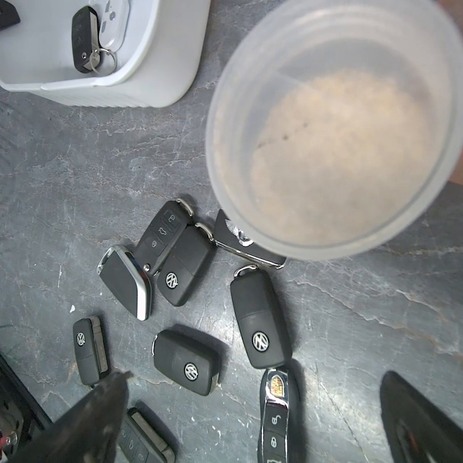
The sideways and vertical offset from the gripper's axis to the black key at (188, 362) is 5.4 centimetres left and 9.5 centimetres down.
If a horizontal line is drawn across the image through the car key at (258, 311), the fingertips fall below it.
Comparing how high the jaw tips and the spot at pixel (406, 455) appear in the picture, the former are higher.
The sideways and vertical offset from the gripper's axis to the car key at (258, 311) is 0.2 centimetres right and 4.3 centimetres down.
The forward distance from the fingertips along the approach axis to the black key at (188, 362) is 8.1 centimetres.
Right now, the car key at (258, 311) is 9.1 centimetres from the gripper tips.
